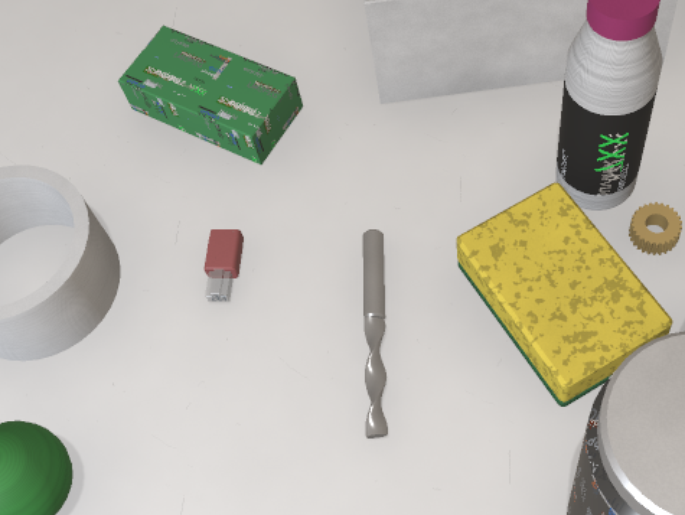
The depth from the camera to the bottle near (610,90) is 44.5 cm.
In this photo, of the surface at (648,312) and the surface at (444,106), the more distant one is the surface at (444,106).
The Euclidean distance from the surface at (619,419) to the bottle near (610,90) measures 17.5 cm.
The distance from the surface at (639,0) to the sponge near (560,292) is 14.0 cm.
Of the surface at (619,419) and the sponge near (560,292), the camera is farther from the sponge near (560,292).
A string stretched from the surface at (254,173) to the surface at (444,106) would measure 11.6 cm.
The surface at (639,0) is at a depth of 41.7 cm.
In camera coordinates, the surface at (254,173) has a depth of 57.2 cm.
